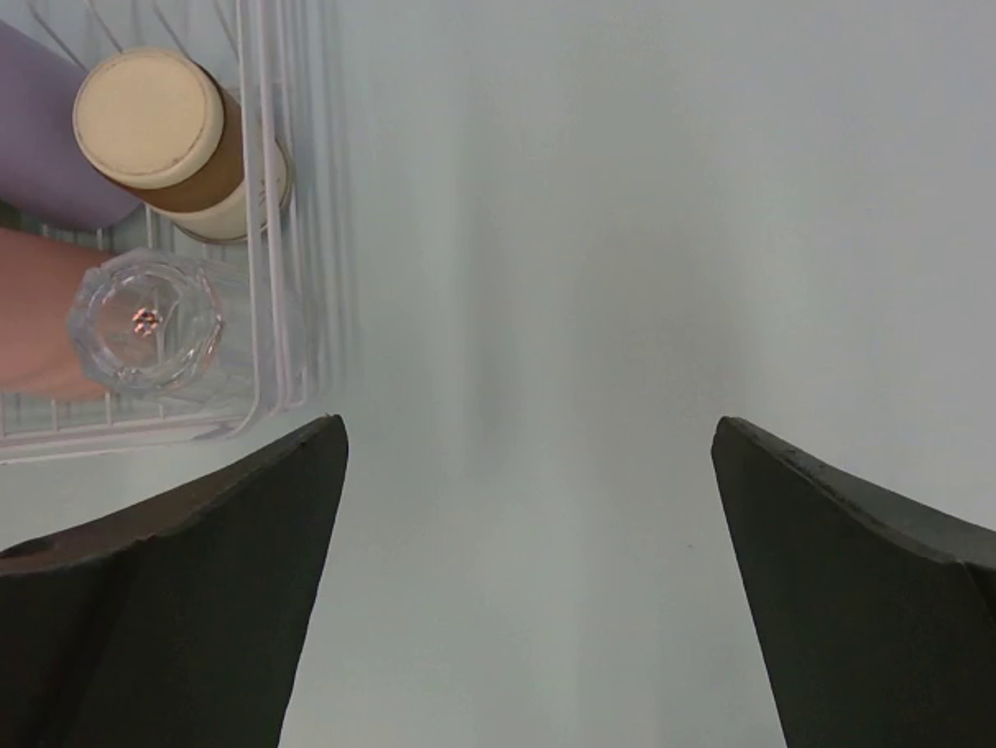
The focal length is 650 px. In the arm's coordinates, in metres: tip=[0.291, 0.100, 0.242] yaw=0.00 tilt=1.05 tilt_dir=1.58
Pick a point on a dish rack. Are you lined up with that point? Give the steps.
Dish rack: at (221, 12)
Where the gripper would land if lowered straight down: (546, 448)
Offset right in the picture ≈ -0.200 m
Offset up in the picture ≈ 0.271 m
Picture right, in the arm's axes = (cos(yaw), sin(yaw)) = (cos(0.00), sin(0.00)) = (1.000, 0.000)
Picture up, in the arm's axes = (-sin(yaw), cos(yaw)) = (0.000, 1.000)
Move = offset right * picture right + offset up * picture up = -0.200 * (1.000, 0.000) + 0.271 * (0.000, 1.000) = (-0.200, 0.271) m
New position = tip + move = (0.291, 0.100) + (-0.200, 0.271) = (0.091, 0.371) m
Distance to move = sqrt((-0.200)^2 + 0.271^2) = 0.337 m
Lined up (within 0.02 m)? 0.337 >= 0.02, so no
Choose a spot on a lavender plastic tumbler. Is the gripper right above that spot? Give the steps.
Lavender plastic tumbler: at (50, 180)
Where the gripper would land if lowered straight down: (546, 448)
Offset right in the picture ≈ -0.243 m
Offset up in the picture ≈ 0.132 m
Picture right, in the arm's axes = (cos(yaw), sin(yaw)) = (cos(0.00), sin(0.00)) = (1.000, 0.000)
Picture up, in the arm's axes = (-sin(yaw), cos(yaw)) = (0.000, 1.000)
Move = offset right * picture right + offset up * picture up = -0.243 * (1.000, 0.000) + 0.132 * (0.000, 1.000) = (-0.243, 0.132) m
New position = tip + move = (0.291, 0.100) + (-0.243, 0.132) = (0.048, 0.232) m
Distance to move = sqrt((-0.243)^2 + 0.132^2) = 0.277 m
Lined up (within 0.02 m)? 0.277 >= 0.02, so no
